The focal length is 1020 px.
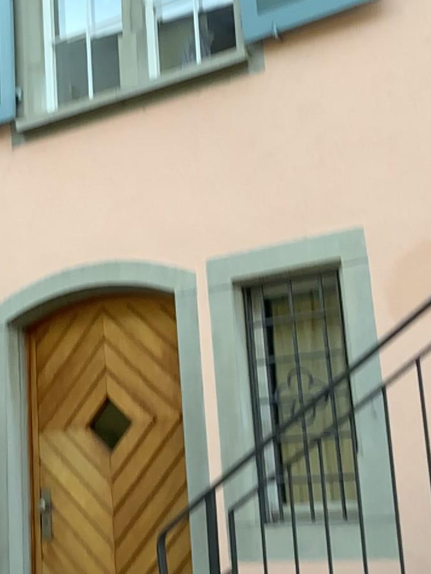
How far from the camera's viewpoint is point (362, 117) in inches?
183

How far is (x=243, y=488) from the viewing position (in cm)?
466

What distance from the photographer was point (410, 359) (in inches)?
173

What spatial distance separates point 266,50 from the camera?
4909mm

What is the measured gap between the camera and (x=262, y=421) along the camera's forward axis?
4804mm

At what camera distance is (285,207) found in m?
4.78

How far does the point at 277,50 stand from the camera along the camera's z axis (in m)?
4.90

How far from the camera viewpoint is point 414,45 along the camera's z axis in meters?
4.57

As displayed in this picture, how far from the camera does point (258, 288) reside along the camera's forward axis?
493 centimetres

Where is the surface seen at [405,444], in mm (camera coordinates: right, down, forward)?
(786, 657, 4337)
